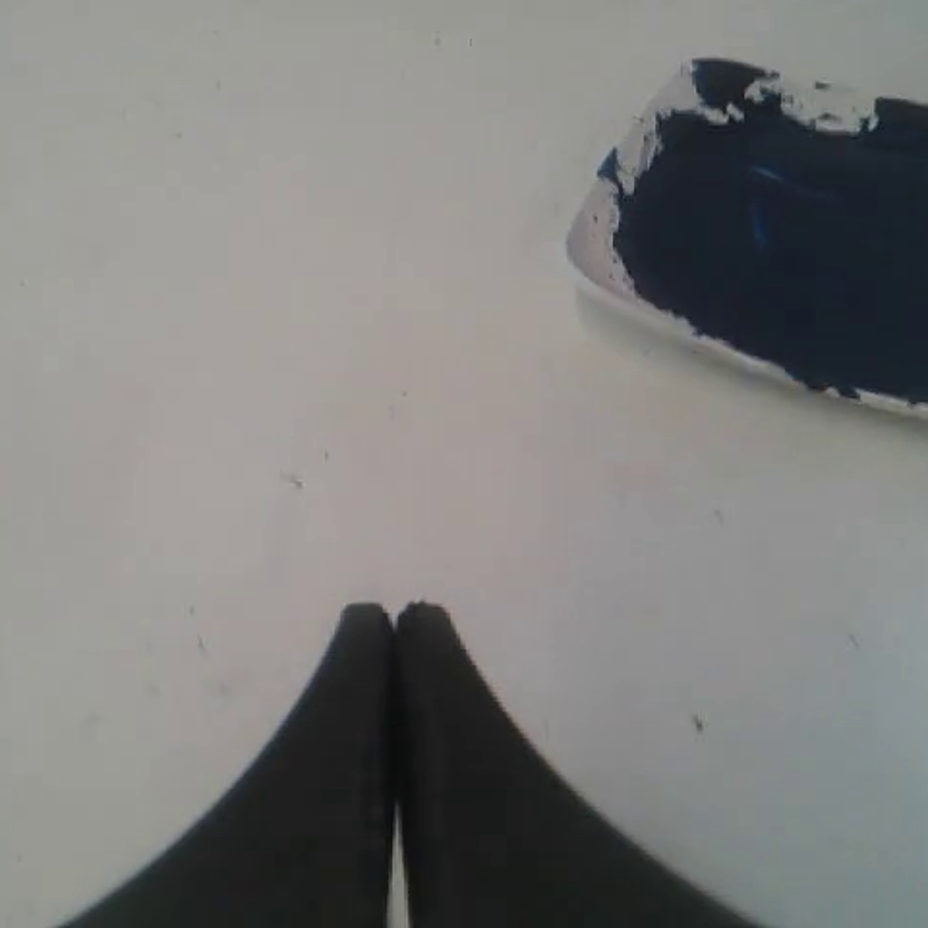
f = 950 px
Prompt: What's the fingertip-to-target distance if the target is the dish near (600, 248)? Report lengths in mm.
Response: around 312 mm

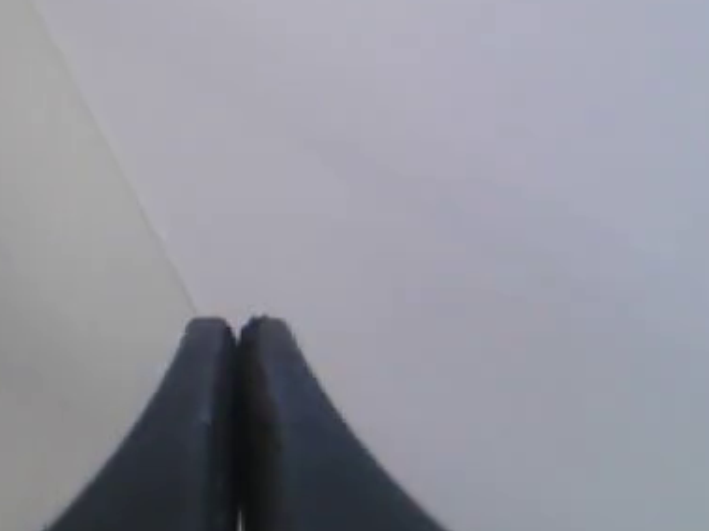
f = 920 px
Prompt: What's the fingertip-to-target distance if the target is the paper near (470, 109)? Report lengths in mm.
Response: around 150 mm

